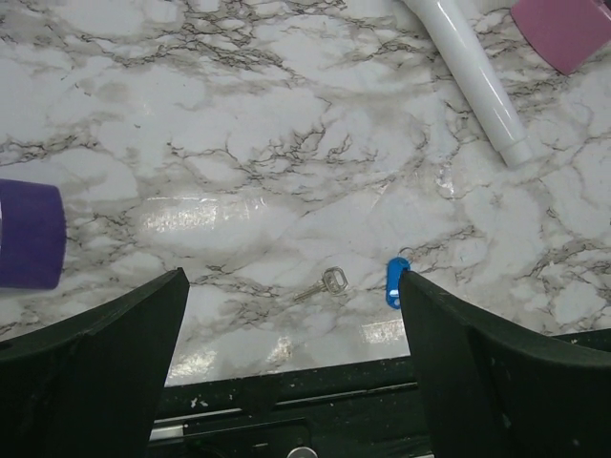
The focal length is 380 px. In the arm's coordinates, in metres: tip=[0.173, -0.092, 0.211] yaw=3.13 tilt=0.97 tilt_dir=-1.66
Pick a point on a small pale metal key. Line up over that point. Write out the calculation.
Small pale metal key: pixel (334, 281)
Spot straight below the gripper: (278, 273)
Error right in the image ≈ 0.052 m
Error up in the image ≈ -0.008 m
Image right, in the arm's axes = (cos(yaw), sin(yaw)) = (cos(3.13), sin(3.13)) = (-1.000, 0.012)
Image up, in the arm's axes = (-sin(yaw), cos(yaw)) = (-0.012, -1.000)
Move = error right × image right + error up × image up = 0.052 × (-1.000, 0.012) + (-0.008) × (-0.012, -1.000) = (-0.052, 0.009) m
Target = tip + move = (0.173, -0.092) + (-0.052, 0.009) = (0.121, -0.083) m
Distance to move = √((-0.052)² + 0.009²) = 0.053 m
Lined up before moving (within 0.02 m)? 0.053 ≥ 0.02, so no
